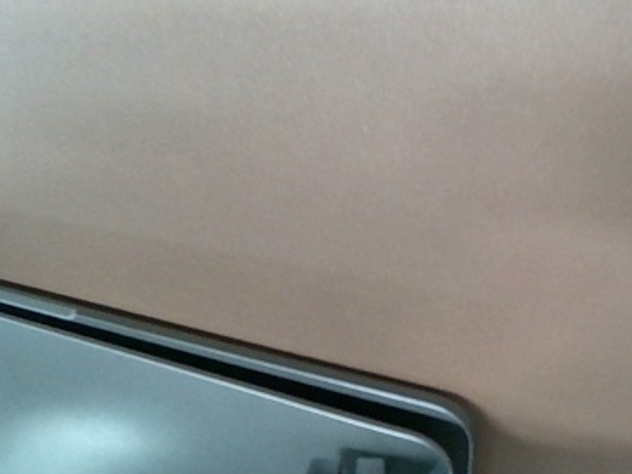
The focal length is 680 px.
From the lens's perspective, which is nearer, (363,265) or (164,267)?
(363,265)

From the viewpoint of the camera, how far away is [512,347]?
15.6 cm

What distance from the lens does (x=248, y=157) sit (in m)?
0.176

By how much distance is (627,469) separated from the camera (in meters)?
0.151

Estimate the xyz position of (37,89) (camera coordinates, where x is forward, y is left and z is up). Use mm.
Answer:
(204, 79, 42)

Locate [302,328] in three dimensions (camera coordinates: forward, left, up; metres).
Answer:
(0.184, 0.003, -0.025)

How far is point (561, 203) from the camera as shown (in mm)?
141

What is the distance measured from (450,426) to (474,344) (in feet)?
0.070

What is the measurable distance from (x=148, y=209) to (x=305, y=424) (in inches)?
2.94

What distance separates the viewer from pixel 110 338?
211 mm

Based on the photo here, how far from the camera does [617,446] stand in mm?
151

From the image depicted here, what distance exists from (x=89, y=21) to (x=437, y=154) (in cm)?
10.2

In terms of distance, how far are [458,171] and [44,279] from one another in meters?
0.144

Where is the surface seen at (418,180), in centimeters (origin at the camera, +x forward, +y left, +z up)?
(15.5, -2.4, 1.3)

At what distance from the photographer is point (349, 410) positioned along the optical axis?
17.5cm

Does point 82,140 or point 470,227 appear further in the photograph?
point 82,140

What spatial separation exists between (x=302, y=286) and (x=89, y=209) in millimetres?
72

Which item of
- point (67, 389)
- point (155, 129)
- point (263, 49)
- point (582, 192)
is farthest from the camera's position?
point (67, 389)

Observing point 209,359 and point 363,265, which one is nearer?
point 363,265

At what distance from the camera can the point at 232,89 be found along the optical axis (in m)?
0.173

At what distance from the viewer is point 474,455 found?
16.5 cm

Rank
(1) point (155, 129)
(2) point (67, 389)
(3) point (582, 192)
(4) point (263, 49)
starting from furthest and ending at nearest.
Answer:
(2) point (67, 389) > (1) point (155, 129) > (4) point (263, 49) > (3) point (582, 192)

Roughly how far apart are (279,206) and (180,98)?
1.52 inches
